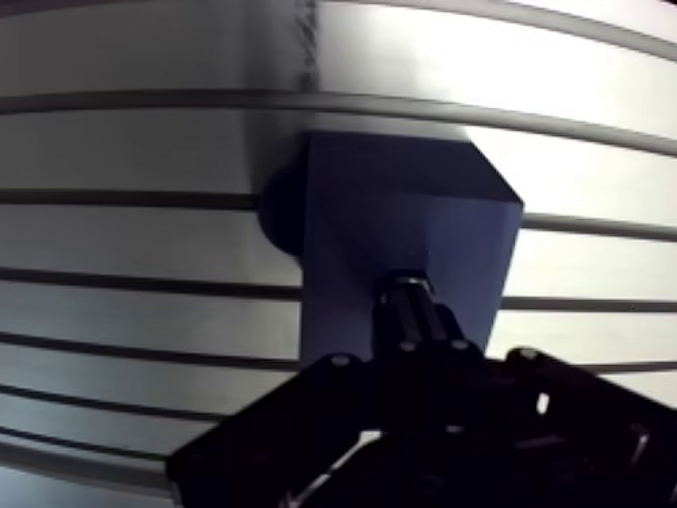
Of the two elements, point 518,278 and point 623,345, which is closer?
point 518,278

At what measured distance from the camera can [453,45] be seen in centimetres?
20.7

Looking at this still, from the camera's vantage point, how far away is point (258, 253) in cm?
25.5

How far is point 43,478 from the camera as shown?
33.4cm

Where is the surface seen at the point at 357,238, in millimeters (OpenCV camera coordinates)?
(6, -5, 176)

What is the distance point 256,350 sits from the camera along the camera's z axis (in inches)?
11.22

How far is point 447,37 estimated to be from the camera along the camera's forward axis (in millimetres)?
205

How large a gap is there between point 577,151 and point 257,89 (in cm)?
15.5

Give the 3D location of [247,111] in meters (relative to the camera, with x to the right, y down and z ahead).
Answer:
(-0.039, -0.063, 0.219)

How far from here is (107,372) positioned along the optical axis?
0.965ft

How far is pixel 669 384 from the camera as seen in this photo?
1.037 ft

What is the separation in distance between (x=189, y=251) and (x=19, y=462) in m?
0.260

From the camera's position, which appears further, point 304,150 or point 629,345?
point 629,345

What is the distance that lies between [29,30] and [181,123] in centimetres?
9.0

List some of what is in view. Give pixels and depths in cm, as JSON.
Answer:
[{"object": "blue block", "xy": [404, 216], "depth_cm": 17.3}, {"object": "slotted table", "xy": [84, 277], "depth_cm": 26.6}]

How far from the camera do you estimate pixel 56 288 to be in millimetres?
263

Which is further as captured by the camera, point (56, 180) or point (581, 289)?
point (581, 289)

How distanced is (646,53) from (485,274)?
145 millimetres
